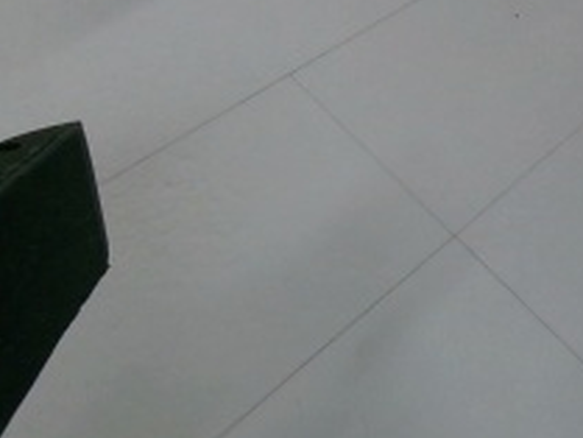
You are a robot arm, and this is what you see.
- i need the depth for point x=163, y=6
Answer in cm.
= 25.8
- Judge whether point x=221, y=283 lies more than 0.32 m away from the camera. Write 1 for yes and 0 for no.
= 0
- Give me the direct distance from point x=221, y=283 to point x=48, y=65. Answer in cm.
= 11.3
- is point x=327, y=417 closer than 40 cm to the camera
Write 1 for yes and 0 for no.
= 1
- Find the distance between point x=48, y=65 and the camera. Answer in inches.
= 9.5
